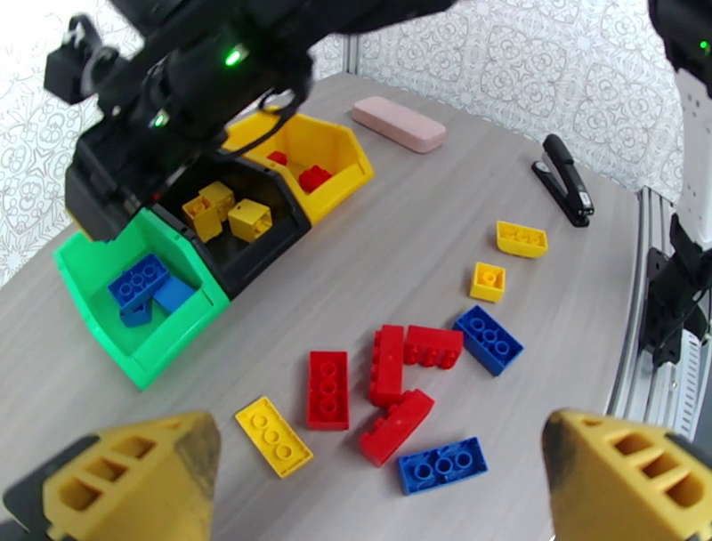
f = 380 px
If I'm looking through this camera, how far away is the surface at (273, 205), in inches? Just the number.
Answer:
15.4
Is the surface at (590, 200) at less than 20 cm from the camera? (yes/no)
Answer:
no
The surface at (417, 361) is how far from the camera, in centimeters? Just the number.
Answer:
31.7
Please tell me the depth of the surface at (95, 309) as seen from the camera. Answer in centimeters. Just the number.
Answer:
32.0
